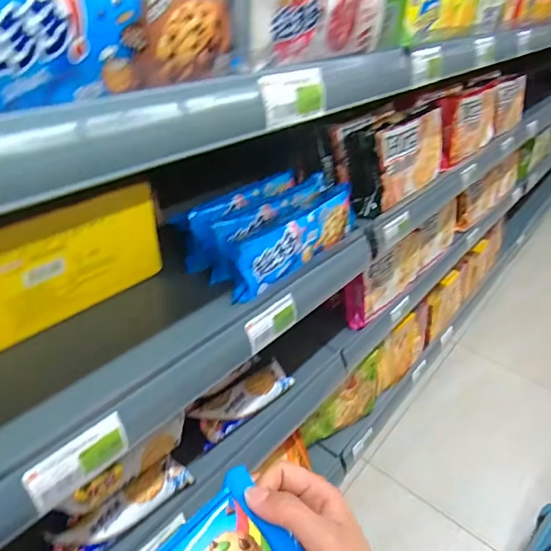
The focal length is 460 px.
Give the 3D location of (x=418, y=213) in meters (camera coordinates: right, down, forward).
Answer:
(0.242, -0.105, 0.780)

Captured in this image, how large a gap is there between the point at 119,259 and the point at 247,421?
0.304 m

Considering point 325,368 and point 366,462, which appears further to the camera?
point 366,462

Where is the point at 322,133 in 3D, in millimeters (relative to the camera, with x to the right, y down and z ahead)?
(69, -209, 677)

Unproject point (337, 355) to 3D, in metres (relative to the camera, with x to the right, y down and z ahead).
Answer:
(0.107, 0.138, 0.790)

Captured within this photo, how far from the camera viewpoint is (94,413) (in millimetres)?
399

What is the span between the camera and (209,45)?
318mm

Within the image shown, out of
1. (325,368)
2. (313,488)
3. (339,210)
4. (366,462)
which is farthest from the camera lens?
(366,462)

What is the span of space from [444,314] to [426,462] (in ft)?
1.212

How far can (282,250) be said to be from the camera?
1.747ft

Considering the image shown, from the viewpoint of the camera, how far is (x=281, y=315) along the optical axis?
53.9 centimetres

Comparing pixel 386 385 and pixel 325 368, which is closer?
pixel 325 368

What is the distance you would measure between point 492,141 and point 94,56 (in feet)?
3.106

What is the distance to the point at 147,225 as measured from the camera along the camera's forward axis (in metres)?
0.510

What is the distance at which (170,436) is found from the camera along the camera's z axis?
1.874 feet

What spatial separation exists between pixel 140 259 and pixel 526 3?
81.4 cm

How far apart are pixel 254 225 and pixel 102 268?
18.1 cm

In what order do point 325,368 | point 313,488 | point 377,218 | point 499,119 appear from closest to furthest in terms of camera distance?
point 313,488, point 377,218, point 325,368, point 499,119

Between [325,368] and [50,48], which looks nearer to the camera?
[50,48]

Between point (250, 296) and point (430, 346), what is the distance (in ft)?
2.559

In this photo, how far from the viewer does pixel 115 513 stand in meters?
0.519

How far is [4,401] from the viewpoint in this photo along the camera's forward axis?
1.518 ft

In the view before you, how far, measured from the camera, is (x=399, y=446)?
1.173m
